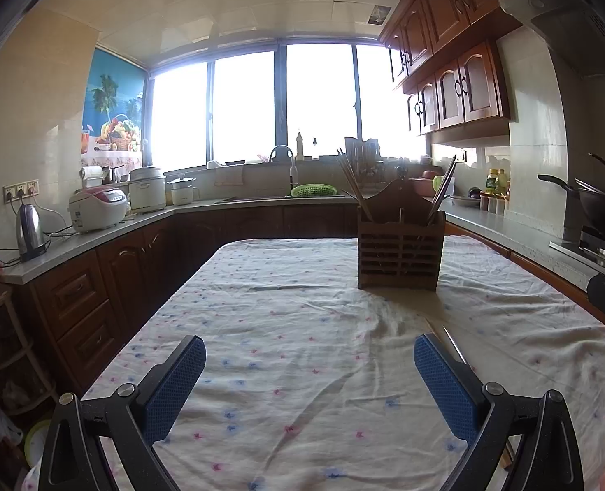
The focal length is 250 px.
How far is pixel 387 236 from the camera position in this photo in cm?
44.8

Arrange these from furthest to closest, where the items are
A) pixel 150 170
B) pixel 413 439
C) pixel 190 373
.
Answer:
pixel 150 170
pixel 413 439
pixel 190 373

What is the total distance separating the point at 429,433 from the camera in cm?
16.5

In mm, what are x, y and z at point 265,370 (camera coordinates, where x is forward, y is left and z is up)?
(272, 45, -146)

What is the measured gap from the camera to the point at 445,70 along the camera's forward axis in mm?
1220

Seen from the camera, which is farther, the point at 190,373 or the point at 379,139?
the point at 379,139

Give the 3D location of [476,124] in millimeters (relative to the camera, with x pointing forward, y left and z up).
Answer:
(1147, -1032, 754)

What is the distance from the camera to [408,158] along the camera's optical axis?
2138 millimetres

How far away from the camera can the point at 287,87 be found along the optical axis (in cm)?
204.7

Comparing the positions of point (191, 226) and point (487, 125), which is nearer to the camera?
point (487, 125)

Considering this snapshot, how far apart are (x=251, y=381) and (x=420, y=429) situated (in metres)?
0.19

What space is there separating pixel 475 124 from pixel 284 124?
1.56 metres

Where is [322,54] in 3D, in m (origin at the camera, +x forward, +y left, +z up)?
(1.968, -0.177, 1.862)

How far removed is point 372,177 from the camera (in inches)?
75.57

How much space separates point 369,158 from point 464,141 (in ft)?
2.75

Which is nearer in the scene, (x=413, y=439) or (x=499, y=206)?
(x=413, y=439)

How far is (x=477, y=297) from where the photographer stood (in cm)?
40.2

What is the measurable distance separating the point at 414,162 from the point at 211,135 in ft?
6.16

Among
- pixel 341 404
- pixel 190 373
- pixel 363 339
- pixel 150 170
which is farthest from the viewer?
pixel 150 170

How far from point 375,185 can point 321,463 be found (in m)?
1.99

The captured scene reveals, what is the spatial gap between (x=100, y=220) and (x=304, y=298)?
1.29m

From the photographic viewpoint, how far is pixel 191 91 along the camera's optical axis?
2020 mm

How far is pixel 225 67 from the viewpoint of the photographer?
187.5cm
